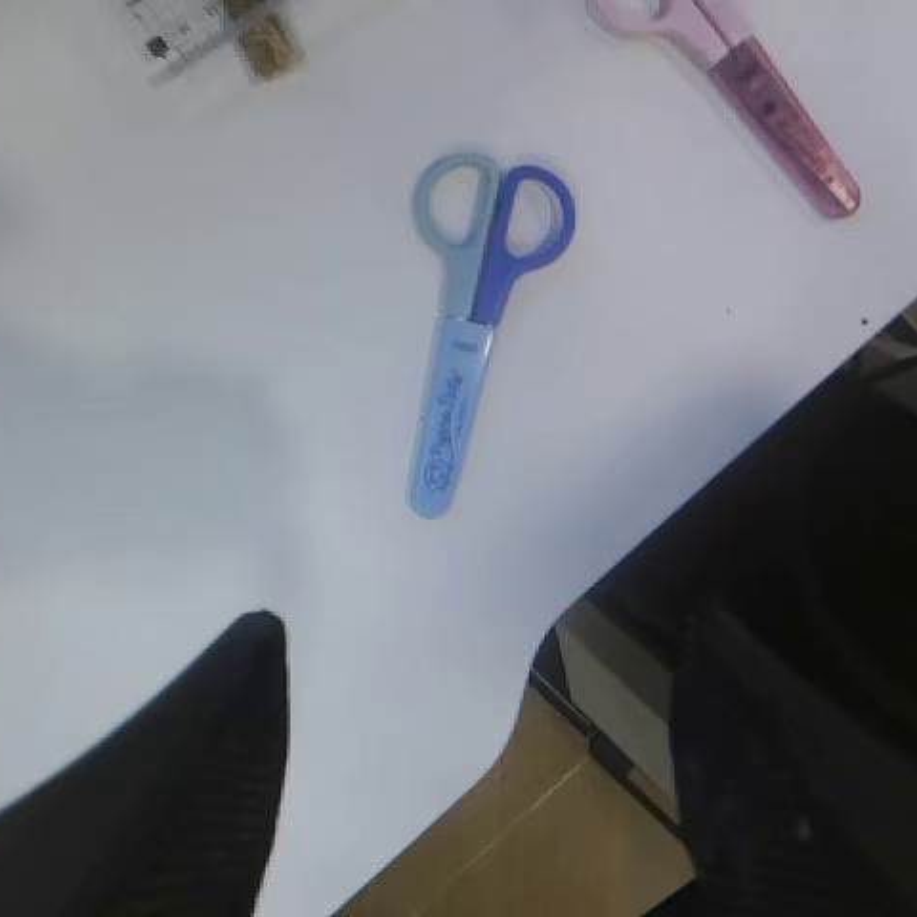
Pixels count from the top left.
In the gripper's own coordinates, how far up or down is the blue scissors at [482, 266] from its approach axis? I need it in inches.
Up: 0.5in.

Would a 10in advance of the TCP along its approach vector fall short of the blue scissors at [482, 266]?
No.

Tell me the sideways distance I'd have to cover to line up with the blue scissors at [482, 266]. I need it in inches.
Right: 0.1in.

